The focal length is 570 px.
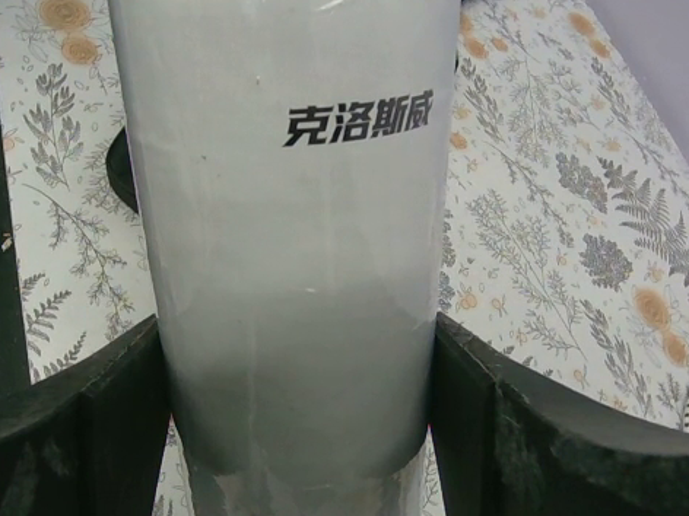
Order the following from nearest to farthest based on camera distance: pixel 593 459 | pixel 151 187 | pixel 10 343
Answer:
pixel 593 459, pixel 151 187, pixel 10 343

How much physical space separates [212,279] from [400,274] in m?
0.033

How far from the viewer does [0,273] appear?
33.8 centimetres

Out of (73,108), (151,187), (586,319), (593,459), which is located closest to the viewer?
(593,459)

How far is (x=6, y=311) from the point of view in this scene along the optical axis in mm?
330

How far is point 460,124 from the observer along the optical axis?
56.1cm

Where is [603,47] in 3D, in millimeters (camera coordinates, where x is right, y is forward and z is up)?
(322, 730, 263)

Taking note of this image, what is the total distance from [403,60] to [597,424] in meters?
0.058

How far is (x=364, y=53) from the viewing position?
8.2 centimetres

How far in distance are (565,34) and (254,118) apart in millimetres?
733

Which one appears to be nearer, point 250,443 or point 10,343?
point 250,443

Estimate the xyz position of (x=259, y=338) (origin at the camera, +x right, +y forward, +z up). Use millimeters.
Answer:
(-15, 98, -14)

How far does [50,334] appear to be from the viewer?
1.091ft

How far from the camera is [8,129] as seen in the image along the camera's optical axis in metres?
0.377

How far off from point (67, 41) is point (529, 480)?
1.534ft

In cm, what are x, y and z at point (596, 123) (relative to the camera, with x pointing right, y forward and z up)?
(27.7, 65.0, 15.0)

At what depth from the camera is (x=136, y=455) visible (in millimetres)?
109

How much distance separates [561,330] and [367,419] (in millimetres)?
425

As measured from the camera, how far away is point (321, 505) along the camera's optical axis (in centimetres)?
11.3

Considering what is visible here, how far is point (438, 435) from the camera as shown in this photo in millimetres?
130

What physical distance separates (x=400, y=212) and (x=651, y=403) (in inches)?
19.25

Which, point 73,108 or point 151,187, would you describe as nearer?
point 151,187

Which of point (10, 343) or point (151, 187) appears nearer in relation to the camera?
point (151, 187)
